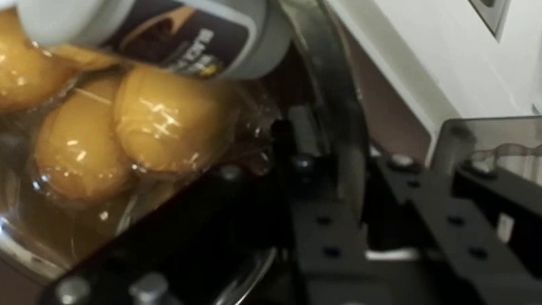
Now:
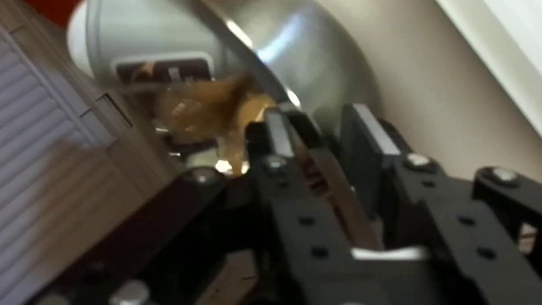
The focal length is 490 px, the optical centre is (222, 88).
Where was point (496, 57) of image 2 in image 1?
[369, 33]
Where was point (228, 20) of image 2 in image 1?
moved
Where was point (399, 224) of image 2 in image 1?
on the gripper
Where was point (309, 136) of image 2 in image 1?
moved
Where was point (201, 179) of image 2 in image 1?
on the gripper
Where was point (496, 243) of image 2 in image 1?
on the gripper
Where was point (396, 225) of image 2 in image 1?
on the gripper
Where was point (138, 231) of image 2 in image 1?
on the gripper
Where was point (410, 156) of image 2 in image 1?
on the gripper
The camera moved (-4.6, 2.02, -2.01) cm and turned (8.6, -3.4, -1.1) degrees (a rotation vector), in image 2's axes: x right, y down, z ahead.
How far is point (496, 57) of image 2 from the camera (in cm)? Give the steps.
Same point in image 1: (369, 33)
Lens distortion: small
Without the rotation = (369, 33) rotated by (-8.6, 3.4, 1.1) degrees = (401, 110)
Parallax in x = 401 − 496 = -95 px
Pixels from centre = 401 − 222 = 179 px
Depth = (focal length × move right − pixels from centre × move ahead) ÷ parallax = (490 × (-4.6) − 179 × (-2.01)) ÷ (-95) = (-2254 − (-359.79)) ÷ (-95) = -1894.21 ÷ (-95) = 19.9 cm
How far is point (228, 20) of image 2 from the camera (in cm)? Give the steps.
Same point in image 1: it moved, so can't triangulate
Depth ≈ 17.2 cm
